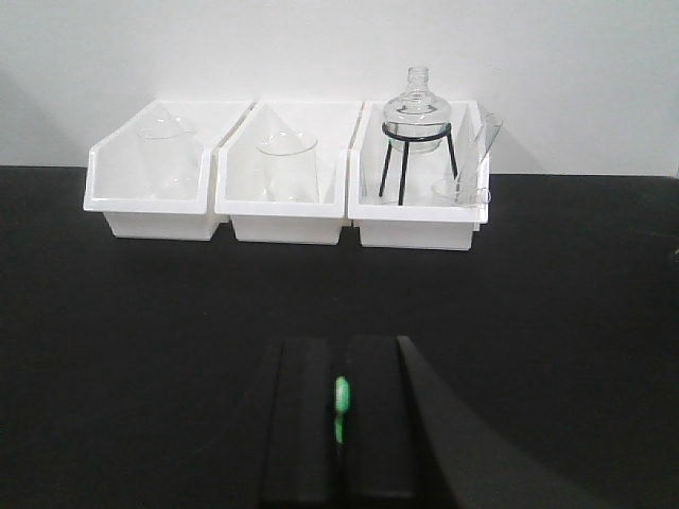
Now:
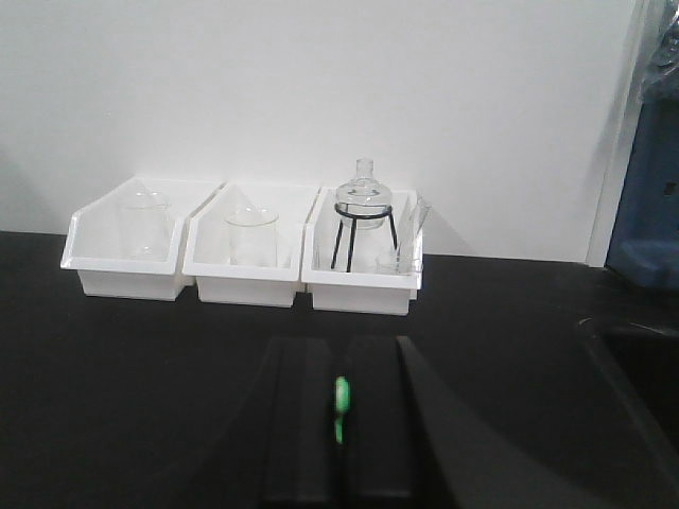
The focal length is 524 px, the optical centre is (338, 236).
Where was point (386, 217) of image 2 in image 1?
[444, 138]
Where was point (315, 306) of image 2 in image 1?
[364, 243]
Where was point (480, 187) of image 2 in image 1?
[554, 91]
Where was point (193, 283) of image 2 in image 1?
[228, 221]
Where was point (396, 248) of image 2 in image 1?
[456, 174]
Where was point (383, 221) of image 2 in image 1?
[440, 142]
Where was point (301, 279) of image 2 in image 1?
[347, 215]
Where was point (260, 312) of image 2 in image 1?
[303, 251]
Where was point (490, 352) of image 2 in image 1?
[571, 294]
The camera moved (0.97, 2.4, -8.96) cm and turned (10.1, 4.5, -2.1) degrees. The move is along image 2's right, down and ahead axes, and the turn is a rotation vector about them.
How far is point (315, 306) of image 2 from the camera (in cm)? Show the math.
In image 1: (364, 243)
Lens distortion: small
Corrected for the turn = (364, 243) rotated by (-10.1, -4.5, 2.1) degrees = (321, 337)
Disparity in y = 337 - 306 = 31 px
Pixels from centre = 337 - 236 = 101 px
Depth = (focal length * move down - pixels from centre * move ahead) / disparity = (524 * 2.4 - 101 * (-8.96)) / 31 = (1257.6 - (-904.96)) / 31 = 2162.56 / 31 = 69.8 cm
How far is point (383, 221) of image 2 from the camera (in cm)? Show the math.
In image 1: (440, 142)
Lens distortion: small
Corrected for the turn = (440, 142) rotated by (-10.1, -4.5, 2.1) degrees = (398, 239)
Disparity in y = 239 - 221 = 18 px
Pixels from centre = 239 - 236 = 3 px
Depth = (focal length * move down - pixels from centre * move ahead) / disparity = (524 * 2.4 - 3 * (-8.96)) / 18 = (1257.6 - (-26.88)) / 18 = 1284.48 / 18 = 71.4 cm
